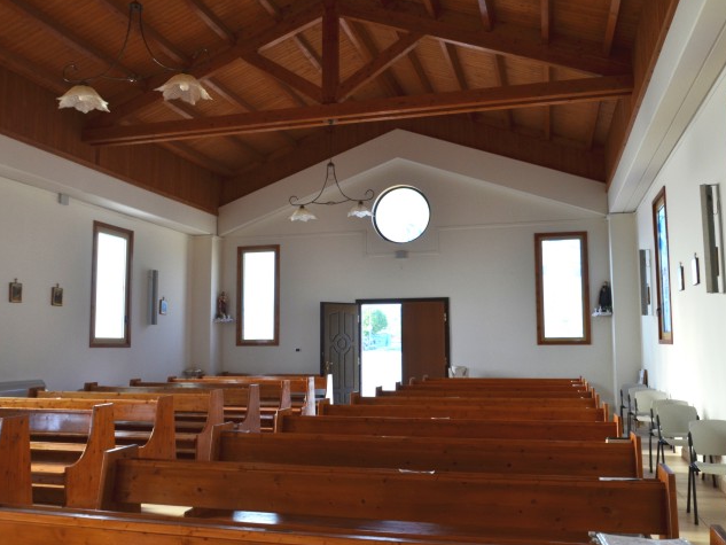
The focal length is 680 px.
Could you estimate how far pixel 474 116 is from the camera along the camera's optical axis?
32.8 feet

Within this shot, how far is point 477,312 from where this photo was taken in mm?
10206

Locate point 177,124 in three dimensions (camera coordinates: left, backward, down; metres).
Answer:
(2.08, -7.60, -1.66)

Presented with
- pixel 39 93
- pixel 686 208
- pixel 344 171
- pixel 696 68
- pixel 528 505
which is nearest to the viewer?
pixel 528 505

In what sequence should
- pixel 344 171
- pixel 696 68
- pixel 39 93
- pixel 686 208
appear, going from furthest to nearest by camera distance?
1. pixel 344 171
2. pixel 39 93
3. pixel 686 208
4. pixel 696 68

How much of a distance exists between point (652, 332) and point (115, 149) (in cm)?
711

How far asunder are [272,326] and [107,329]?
2797 mm

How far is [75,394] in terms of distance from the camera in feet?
19.5

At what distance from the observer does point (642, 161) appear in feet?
23.1

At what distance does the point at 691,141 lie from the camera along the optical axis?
592 cm

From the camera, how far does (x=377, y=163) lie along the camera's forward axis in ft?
34.5

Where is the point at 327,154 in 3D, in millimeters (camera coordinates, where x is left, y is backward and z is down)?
(567, -10809, -1880)

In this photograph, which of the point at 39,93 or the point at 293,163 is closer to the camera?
the point at 39,93

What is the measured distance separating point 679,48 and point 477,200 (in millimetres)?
5890

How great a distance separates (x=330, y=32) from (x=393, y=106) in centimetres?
119

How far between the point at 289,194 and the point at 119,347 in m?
3.50

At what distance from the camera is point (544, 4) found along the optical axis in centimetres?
594

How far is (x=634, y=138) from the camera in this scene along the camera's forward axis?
6.70 metres

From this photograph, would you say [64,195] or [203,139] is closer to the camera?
[64,195]

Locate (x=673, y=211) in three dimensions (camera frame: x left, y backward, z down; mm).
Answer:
(-3072, -6737, -601)

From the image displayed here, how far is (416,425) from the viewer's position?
4.02 meters

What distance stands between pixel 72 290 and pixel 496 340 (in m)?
5.86

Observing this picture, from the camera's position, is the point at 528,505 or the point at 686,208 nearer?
the point at 528,505
